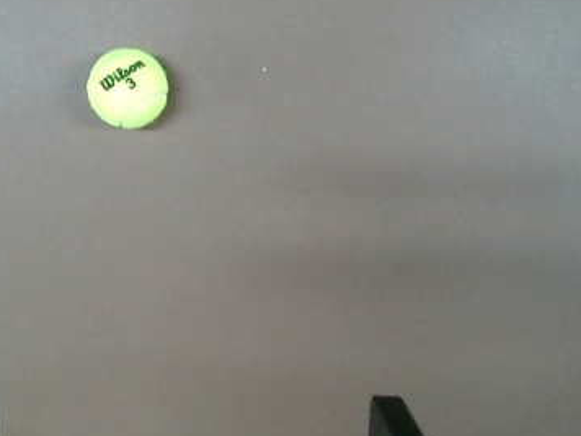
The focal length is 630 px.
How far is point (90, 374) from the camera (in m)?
0.623
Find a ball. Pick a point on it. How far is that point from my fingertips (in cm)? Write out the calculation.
Where the fingertips would meet: at (184, 430), depth ≈ 16.4 cm
Ball: at (126, 79), depth ≈ 52.5 cm
Ahead = object depth − fingertip depth = 52.5 − 16.4 = 36.1 cm
Right of the fingertips ≈ -7.0 cm
Down from the fingertips ≈ -15.5 cm
Total distance = √(ahead² + right² + down²) = √(36.1² + (-7.0)² + (-15.5)²) = 39.9 cm
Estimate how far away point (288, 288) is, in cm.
61.5
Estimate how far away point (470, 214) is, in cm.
60.8
